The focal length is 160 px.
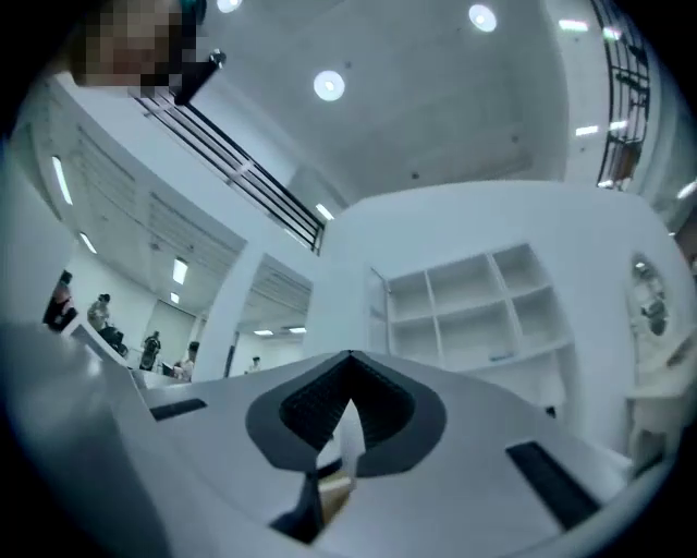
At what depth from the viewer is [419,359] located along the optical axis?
1052 mm
